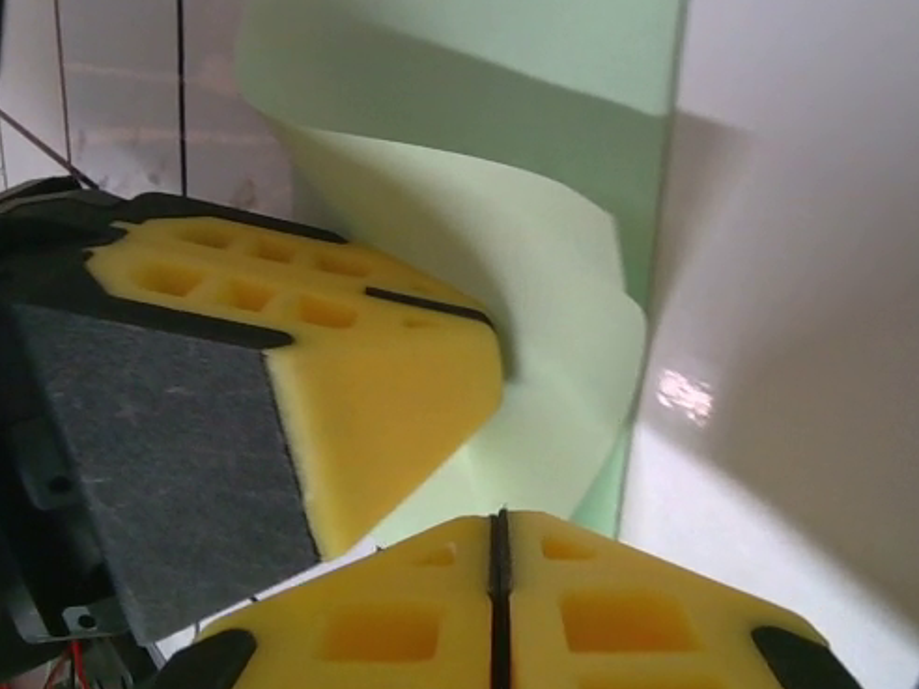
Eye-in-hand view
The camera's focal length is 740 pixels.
* **jaw tip to the paper at column 505, row 105 distance:** 7 cm
